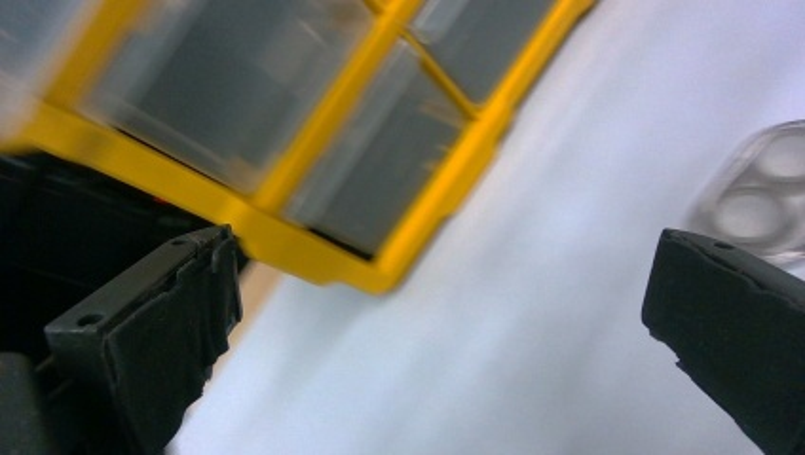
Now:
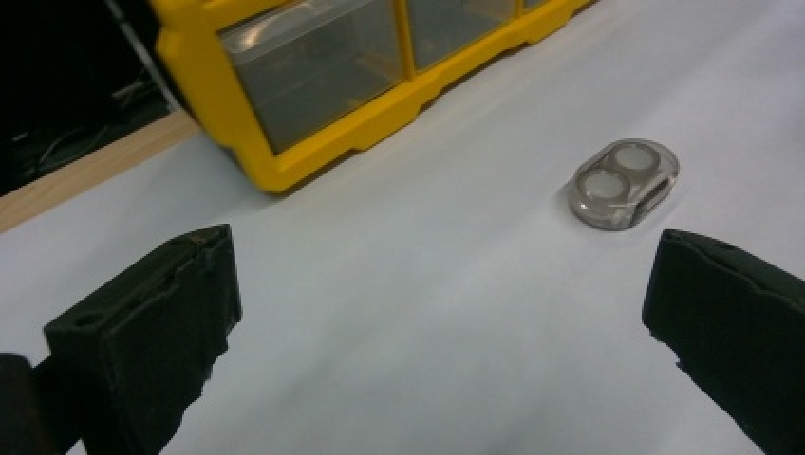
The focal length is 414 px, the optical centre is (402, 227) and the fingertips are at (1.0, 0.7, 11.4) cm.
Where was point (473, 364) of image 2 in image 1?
out of view
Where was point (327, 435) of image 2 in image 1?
out of view
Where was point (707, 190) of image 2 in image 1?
out of view
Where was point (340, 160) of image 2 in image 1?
[435, 235]
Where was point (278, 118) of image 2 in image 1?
[360, 224]
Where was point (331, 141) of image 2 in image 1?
[421, 218]
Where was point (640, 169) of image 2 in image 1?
[800, 176]
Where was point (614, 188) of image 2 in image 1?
[768, 219]
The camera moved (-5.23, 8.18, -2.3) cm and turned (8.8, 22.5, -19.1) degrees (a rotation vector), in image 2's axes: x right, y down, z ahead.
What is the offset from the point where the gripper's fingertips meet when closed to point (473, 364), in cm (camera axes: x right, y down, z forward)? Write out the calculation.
Same point in image 1: out of view, so can't triangulate
Depth ≈ 18.7 cm
Right of the camera = (x - centre x) · depth / focal length = (473 - 402) · 18.7 / 414 = 3.2 cm
Down from the camera = (y - centre y) · depth / focal length = (364 - 227) · 18.7 / 414 = 6.2 cm
From the fingertips = (right, down, depth) - fingertips = (3.2, 6.2, 18.7) - (1.0, 0.7, 11.4) = (2.2, 5.5, 7.3) cm
Would the fingertips close on that exact spot? no
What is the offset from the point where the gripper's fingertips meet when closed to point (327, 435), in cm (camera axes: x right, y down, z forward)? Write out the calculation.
Same point in image 1: out of view, so can't triangulate
Depth ≈ 17.6 cm
Right of the camera = (x - centre x) · depth / focal length = (327 - 402) · 17.6 / 414 = -3.2 cm
Down from the camera = (y - centre y) · depth / focal length = (435 - 227) · 17.6 / 414 = 8.8 cm
From the fingertips = (right, down, depth) - fingertips = (-3.2, 8.8, 17.6) - (1.0, 0.7, 11.4) = (-4.2, 8.1, 6.2) cm
Would the fingertips close on that exact spot? no
